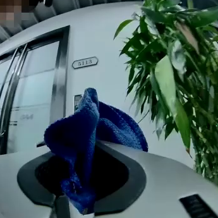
### Please report the distance between the lens and the cloth at (88, 132). No need to be exact.
about 81 mm

### Camera distance of the spot at pixel (57, 56)? No need to be exact.
about 939 mm

### Has the spot at pixel (19, 130) got more than 400 mm of space between it and the camera?
yes

### What depth would a depth sensor at the camera report for the spot at pixel (114, 19)? No need to be exact.
about 1032 mm

### What's the depth of the spot at pixel (50, 16) in this frame? No need to be exact.
about 1173 mm

### Which one is closer to the lens, the spot at pixel (35, 131) or the spot at pixel (88, 51), in this image?
the spot at pixel (35, 131)

### Report the depth value at the spot at pixel (103, 35). No need to be exact.
about 942 mm

